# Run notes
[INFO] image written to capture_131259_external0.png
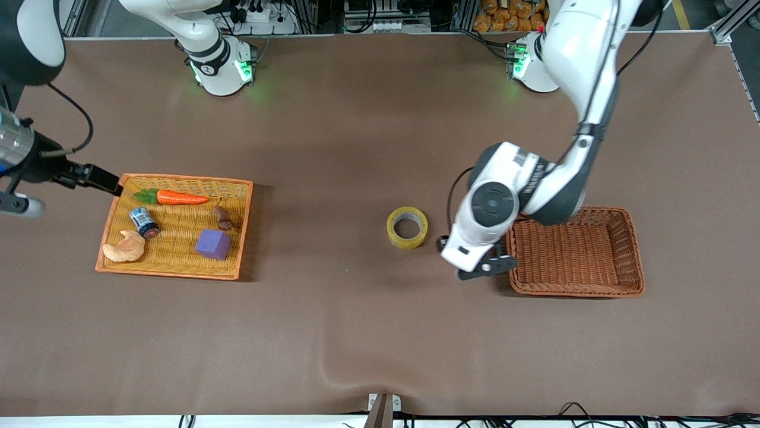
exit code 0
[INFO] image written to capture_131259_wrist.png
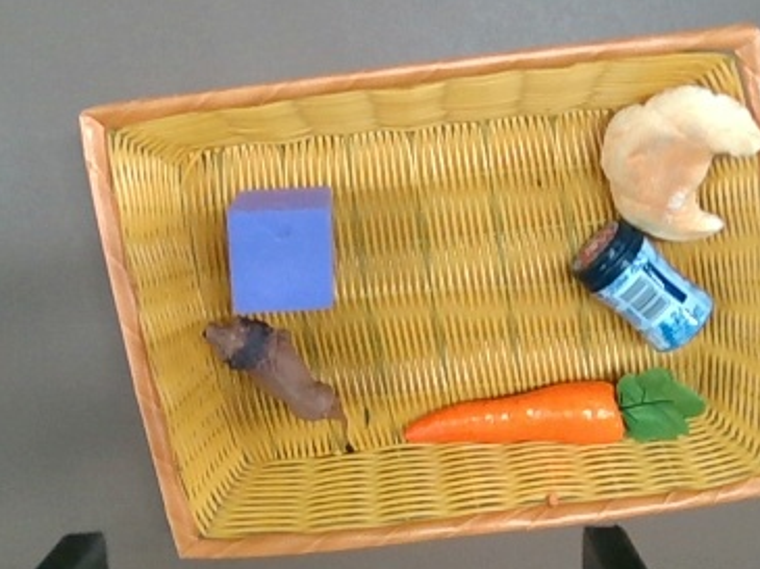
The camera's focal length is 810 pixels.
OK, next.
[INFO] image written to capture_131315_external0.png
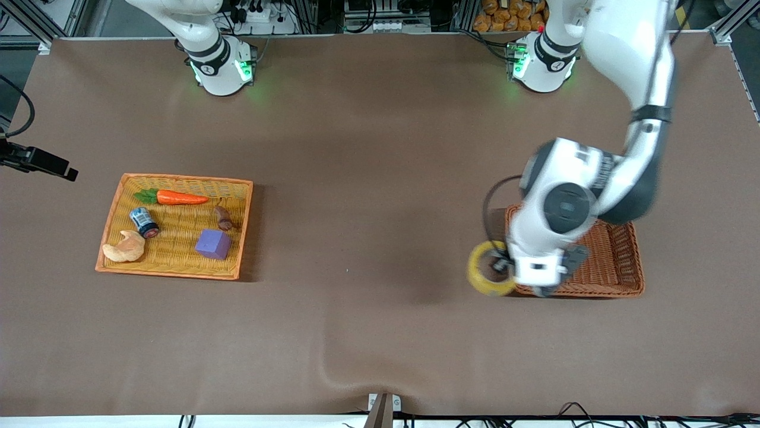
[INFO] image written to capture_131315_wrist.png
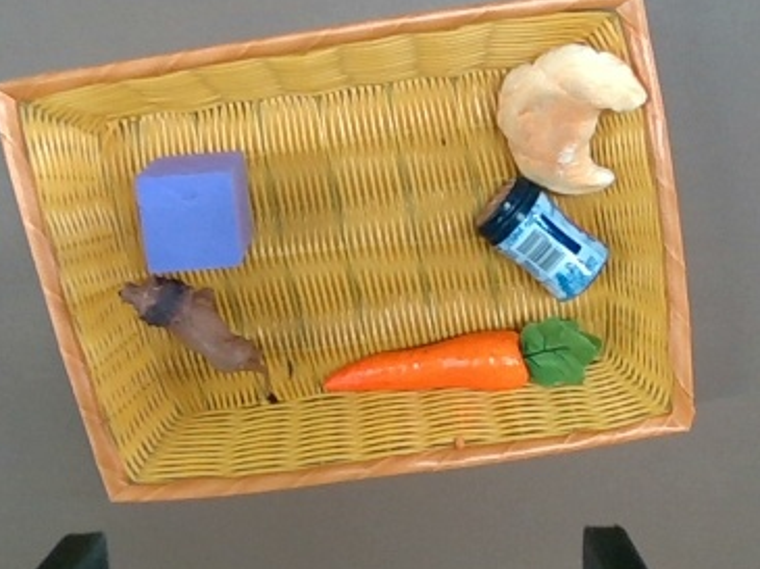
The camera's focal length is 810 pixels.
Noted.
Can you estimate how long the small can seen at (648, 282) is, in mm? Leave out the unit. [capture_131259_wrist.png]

85

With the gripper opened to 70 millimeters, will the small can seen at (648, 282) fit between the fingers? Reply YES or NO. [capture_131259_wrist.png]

YES.

